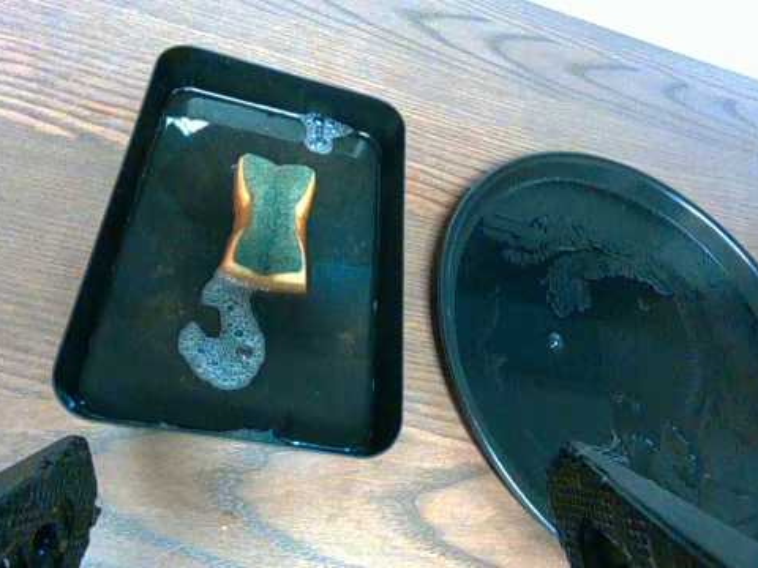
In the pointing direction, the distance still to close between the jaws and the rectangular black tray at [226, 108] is 344 mm.
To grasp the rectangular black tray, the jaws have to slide left.
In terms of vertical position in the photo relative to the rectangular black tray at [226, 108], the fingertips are further down.
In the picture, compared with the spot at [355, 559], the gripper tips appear higher.
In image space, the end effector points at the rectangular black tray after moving up.
